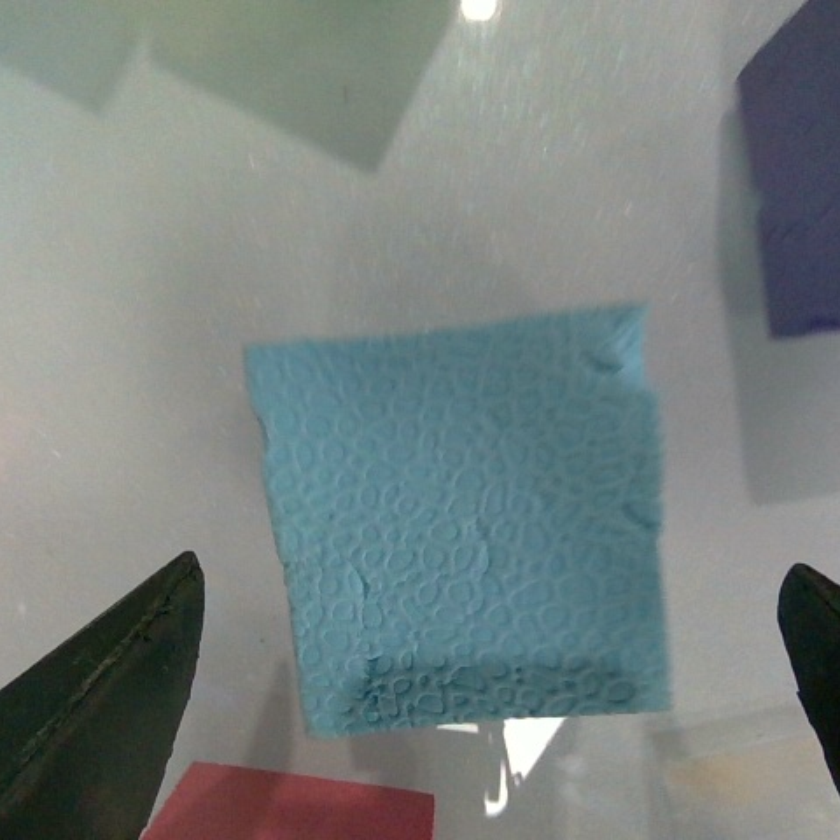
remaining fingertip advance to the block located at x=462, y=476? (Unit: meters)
0.015

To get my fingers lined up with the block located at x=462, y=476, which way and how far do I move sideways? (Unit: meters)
0.004 left

